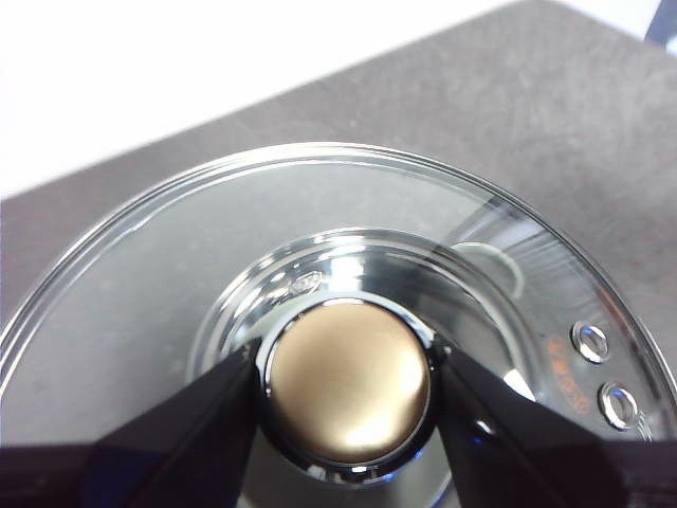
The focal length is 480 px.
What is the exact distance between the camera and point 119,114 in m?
0.64

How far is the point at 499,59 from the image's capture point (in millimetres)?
843

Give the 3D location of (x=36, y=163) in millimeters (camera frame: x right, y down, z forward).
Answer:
(-394, -116, 615)

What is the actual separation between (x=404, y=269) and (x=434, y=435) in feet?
0.28

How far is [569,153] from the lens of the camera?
0.68m

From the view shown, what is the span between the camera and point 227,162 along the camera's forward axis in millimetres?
204

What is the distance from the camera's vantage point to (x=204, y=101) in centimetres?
71.1

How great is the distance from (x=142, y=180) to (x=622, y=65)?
31.57 inches

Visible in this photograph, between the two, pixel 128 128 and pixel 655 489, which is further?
pixel 128 128

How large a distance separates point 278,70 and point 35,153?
1.187ft

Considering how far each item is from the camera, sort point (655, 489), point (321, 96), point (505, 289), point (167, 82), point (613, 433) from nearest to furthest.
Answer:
point (655, 489) → point (613, 433) → point (505, 289) → point (167, 82) → point (321, 96)

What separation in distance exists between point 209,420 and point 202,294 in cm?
11.4

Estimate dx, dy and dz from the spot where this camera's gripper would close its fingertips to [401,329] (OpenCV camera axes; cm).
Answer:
(1.3, -0.9, -2.1)

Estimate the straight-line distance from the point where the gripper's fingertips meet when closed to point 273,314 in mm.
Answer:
23

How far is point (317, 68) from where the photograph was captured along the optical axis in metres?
0.81

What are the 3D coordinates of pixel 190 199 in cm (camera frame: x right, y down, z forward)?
(-6.4, -2.3, 19.9)

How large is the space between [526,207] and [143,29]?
1.847 ft

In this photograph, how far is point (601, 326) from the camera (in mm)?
176

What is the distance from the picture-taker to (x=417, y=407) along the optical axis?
0.341 feet

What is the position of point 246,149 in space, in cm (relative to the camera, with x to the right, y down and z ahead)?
(-14.2, -15.1, 69.1)

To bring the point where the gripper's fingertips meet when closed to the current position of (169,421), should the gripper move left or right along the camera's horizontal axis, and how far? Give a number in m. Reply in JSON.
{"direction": "left", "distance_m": 0.031}

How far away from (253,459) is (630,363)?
0.13 m

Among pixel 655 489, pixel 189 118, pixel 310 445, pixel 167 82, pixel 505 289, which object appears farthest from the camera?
pixel 189 118

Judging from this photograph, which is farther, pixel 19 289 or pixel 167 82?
pixel 167 82

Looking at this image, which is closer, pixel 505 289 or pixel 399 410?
pixel 399 410

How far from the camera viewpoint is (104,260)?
0.18 meters

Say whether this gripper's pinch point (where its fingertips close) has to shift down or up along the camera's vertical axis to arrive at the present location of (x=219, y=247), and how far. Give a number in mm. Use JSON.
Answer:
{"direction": "up", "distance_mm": 30}
